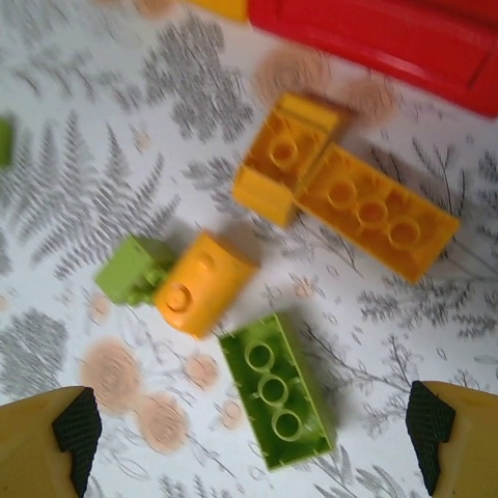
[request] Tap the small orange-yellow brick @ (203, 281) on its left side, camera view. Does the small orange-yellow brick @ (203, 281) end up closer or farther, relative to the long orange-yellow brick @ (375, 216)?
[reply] closer
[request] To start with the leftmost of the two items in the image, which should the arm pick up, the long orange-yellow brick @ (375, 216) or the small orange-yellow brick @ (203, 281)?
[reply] the small orange-yellow brick
